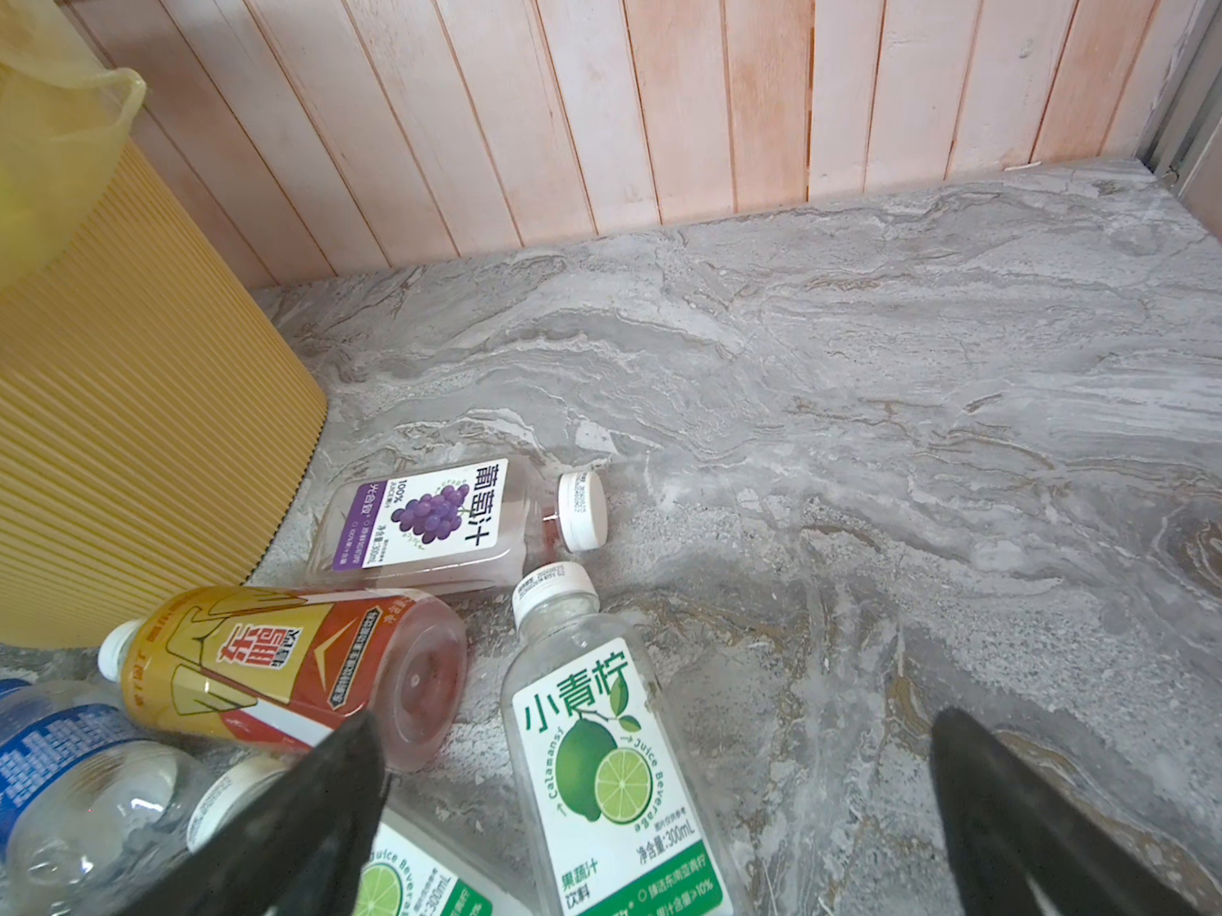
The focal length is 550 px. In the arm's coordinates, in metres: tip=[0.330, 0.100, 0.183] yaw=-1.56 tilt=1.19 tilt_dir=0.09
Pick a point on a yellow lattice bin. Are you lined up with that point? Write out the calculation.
Yellow lattice bin: pixel (115, 409)
Spot straight below the gripper: (736, 850)
Error right in the picture ≈ -0.278 m
Error up in the picture ≈ 0.164 m
Picture right, in the arm's axes = (cos(yaw), sin(yaw)) = (cos(-1.56), sin(-1.56)) = (0.011, -1.000)
Picture up, in the arm's axes = (-sin(yaw), cos(yaw)) = (1.000, 0.011)
Move = error right × picture right + error up × picture up = -0.278 × (0.011, -1.000) + 0.164 × (1.000, 0.011) = (0.161, 0.280) m
Target = tip + move = (0.330, 0.100) + (0.161, 0.280) = (0.491, 0.380) m
Distance to move = √(0.161² + 0.280²) = 0.323 m
Lined up (within 0.02 m)? 0.323 ≥ 0.02, so no
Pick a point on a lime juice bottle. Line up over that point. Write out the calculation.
Lime juice bottle: pixel (629, 851)
Spot straight below the gripper: (736, 850)
Error right in the picture ≈ -0.034 m
Error up in the picture ≈ -0.003 m
Picture right, in the arm's axes = (cos(yaw), sin(yaw)) = (cos(-1.56), sin(-1.56)) = (0.011, -1.000)
Picture up, in the arm's axes = (-sin(yaw), cos(yaw)) = (1.000, 0.011)
Move = error right × picture right + error up × picture up = -0.034 × (0.011, -1.000) + (-0.003) × (1.000, 0.011) = (-0.003, 0.034) m
Target = tip + move = (0.330, 0.100) + (-0.003, 0.034) = (0.327, 0.134) m
Distance to move = √((-0.003)² + 0.034²) = 0.034 m
Lined up before the move (within 0.02 m)? 0.034 ≥ 0.02, so no
